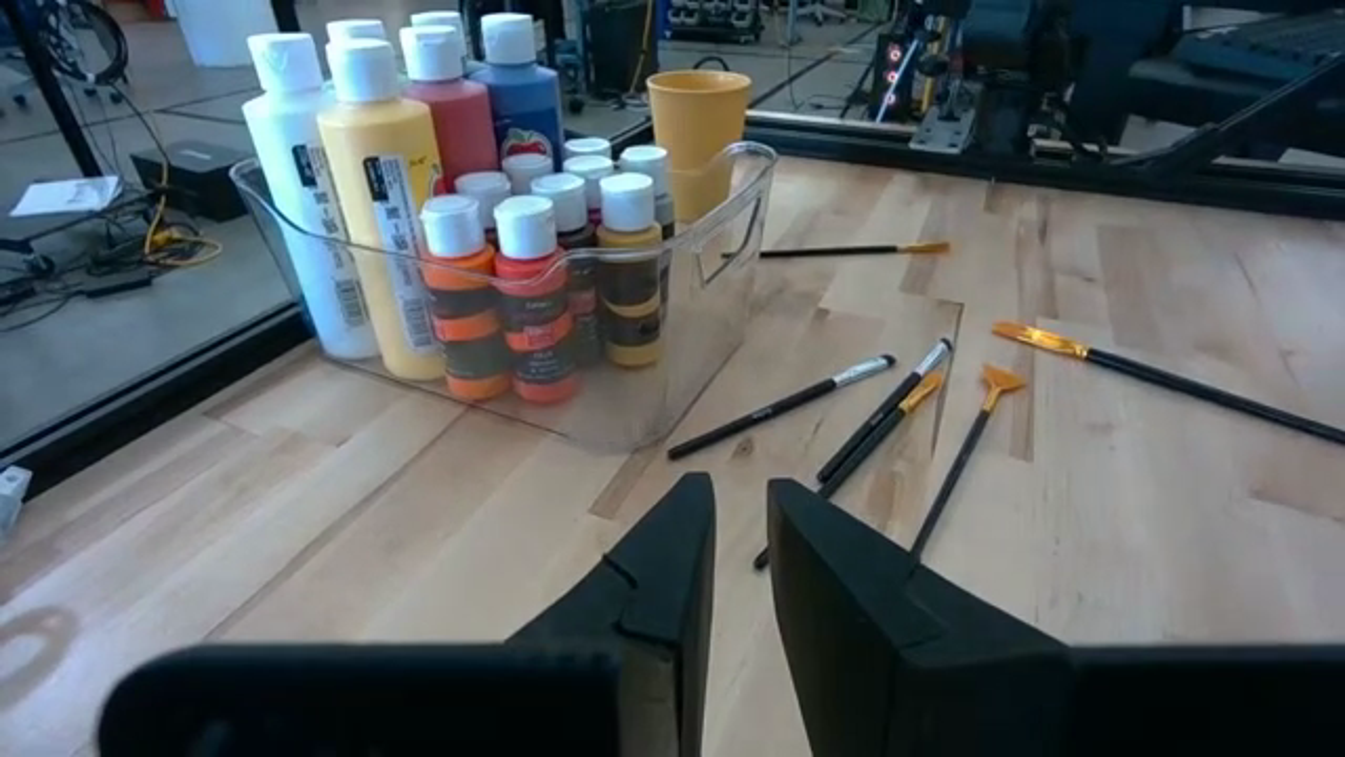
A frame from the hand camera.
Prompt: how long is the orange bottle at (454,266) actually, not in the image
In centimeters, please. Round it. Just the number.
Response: 10

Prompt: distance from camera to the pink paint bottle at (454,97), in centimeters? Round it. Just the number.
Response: 34

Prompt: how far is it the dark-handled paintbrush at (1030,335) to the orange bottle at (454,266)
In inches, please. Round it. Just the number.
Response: 13

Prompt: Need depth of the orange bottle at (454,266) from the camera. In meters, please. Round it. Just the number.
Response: 0.32

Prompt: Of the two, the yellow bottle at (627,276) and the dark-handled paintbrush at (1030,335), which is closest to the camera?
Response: yellow bottle

